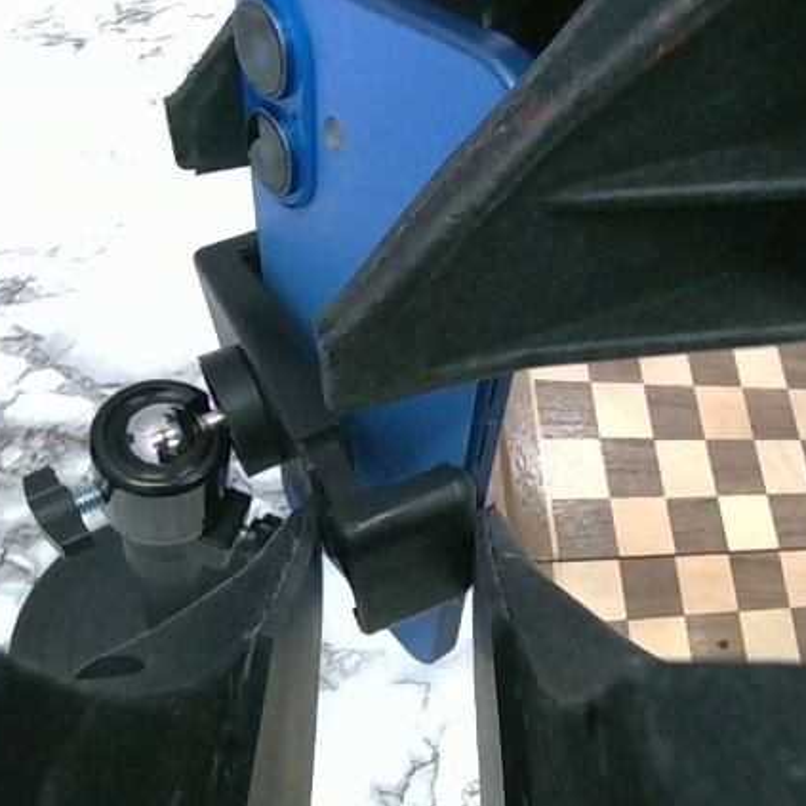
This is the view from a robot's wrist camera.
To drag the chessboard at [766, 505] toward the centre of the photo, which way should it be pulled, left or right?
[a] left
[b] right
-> [a] left
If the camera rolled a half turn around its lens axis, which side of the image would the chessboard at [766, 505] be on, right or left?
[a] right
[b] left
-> [b] left
